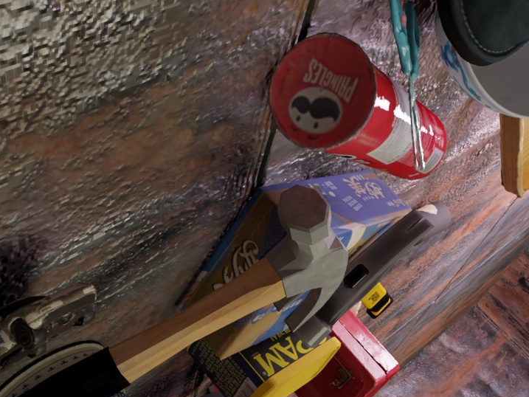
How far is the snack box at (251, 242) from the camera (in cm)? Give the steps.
Edges: (205, 338), (377, 175)
True size parallel to the image plane ~ 23.0 cm
Apparent size = sqrt((377 - 205)**2 + (338 - 175)**2) = 237 px
Focal length ~ 680 px
Distance from the camera = focal length * true size / apparent size = 680 * 23.0 / 237 = 66.0 cm
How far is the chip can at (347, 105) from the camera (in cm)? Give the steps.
Edges: (285, 54), (423, 177)
True size parallel to the image plane ~ 14.5 cm
Apparent size = sqrt((423 - 285)**2 + (177 - 54)**2) = 185 px
Distance from the camera = focal length * true size / apparent size = 680 * 14.5 / 185 = 53.3 cm
